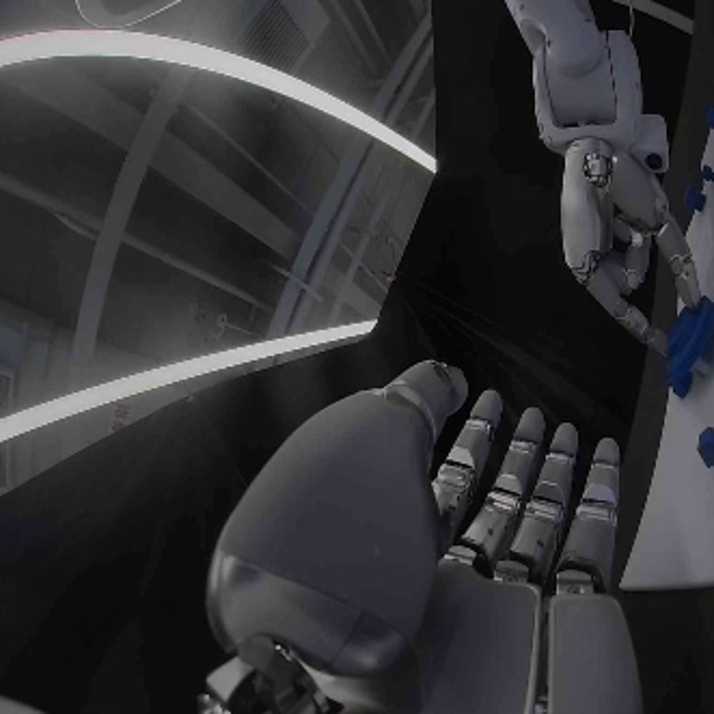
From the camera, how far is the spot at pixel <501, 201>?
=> about 122 centimetres
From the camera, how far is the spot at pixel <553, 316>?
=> about 101 centimetres
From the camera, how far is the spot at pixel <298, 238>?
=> about 247 centimetres
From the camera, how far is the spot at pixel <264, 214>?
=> about 215 centimetres
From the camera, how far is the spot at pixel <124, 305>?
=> about 162 centimetres
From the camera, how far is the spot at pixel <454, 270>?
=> about 132 centimetres
